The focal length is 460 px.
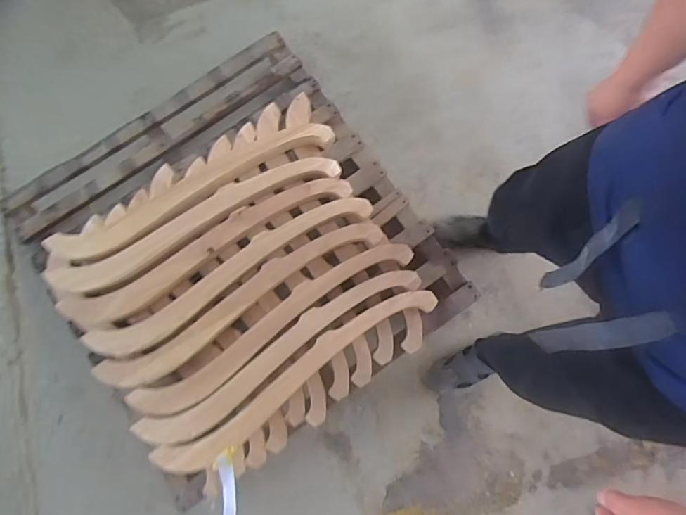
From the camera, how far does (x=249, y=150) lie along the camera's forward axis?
1141 millimetres

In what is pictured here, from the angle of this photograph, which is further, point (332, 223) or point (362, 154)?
point (362, 154)

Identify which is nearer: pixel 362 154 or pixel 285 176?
pixel 285 176

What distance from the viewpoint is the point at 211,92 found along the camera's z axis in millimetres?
1346

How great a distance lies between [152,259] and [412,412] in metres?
0.77

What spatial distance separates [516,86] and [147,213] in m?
1.15

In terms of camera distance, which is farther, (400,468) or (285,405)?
(400,468)

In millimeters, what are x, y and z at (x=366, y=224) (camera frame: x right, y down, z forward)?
(58, -80, 1140)

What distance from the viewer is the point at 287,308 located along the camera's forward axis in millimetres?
1064

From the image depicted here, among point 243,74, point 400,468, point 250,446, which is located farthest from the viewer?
point 243,74

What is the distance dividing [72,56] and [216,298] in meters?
1.07

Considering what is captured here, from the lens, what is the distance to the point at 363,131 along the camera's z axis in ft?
4.40

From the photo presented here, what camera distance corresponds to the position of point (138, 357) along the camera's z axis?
1.04m

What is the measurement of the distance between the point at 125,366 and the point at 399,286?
2.106ft

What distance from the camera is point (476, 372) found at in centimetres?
120.9

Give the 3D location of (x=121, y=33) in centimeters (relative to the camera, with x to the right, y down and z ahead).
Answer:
(-74.2, -74.9, 155.1)

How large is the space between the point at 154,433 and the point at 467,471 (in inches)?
30.86

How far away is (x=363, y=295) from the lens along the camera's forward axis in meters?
1.09

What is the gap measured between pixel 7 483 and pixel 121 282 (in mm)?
672

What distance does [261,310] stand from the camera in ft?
3.75

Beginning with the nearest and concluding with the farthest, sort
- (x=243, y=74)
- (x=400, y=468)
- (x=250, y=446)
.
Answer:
(x=250, y=446), (x=400, y=468), (x=243, y=74)

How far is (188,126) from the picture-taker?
1318 millimetres

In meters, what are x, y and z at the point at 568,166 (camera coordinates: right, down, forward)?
(0.333, -0.134, 0.683)
